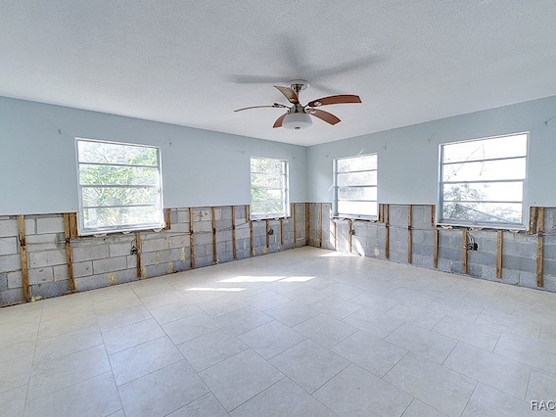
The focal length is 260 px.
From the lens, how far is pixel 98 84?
3.31 m

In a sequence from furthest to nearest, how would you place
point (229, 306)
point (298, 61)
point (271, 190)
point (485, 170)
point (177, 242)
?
point (271, 190) → point (177, 242) → point (485, 170) → point (229, 306) → point (298, 61)

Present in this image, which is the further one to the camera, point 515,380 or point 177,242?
point 177,242

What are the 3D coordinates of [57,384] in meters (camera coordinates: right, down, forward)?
(-1.77, 1.41, 2.19)

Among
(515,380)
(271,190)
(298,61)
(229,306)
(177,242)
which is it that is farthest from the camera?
(271,190)

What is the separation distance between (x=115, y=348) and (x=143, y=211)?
9.33 feet

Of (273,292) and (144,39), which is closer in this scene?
(144,39)

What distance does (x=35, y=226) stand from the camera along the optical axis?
4006 millimetres

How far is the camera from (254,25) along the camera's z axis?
6.99 feet

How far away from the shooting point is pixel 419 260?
16.9 feet

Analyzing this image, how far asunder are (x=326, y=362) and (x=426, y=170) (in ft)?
13.7

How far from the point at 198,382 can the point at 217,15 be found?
2873mm

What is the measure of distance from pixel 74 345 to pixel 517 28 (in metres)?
5.03

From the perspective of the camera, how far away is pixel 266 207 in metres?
6.79

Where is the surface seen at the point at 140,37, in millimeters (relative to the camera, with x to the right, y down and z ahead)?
(-1183, -1477, 2328)

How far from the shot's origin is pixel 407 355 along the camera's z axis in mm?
2360

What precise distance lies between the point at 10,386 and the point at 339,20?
3.91m

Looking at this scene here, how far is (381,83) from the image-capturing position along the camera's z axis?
3.20 meters

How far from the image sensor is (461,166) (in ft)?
15.2

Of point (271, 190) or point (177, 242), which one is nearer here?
point (177, 242)

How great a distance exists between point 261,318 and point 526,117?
484 cm

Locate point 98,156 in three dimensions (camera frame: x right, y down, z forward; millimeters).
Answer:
(-2983, -872, 4518)

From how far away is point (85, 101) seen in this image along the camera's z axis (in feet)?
12.8
